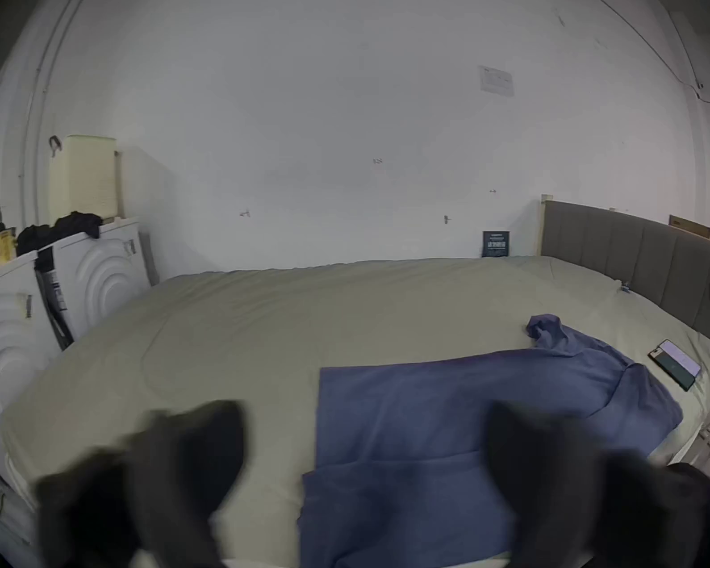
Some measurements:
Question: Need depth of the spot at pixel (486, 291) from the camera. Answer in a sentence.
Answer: Its depth is about 0.736 meters.

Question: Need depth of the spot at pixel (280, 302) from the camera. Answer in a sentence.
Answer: Its depth is about 0.744 meters.

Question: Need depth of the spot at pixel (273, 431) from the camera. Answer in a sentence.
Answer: Its depth is about 0.321 meters.

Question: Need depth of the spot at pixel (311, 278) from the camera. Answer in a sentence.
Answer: Its depth is about 0.942 meters.

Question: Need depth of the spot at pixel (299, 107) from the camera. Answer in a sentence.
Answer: Its depth is about 0.967 meters.

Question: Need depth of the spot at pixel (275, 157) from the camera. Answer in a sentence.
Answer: Its depth is about 1.043 meters.

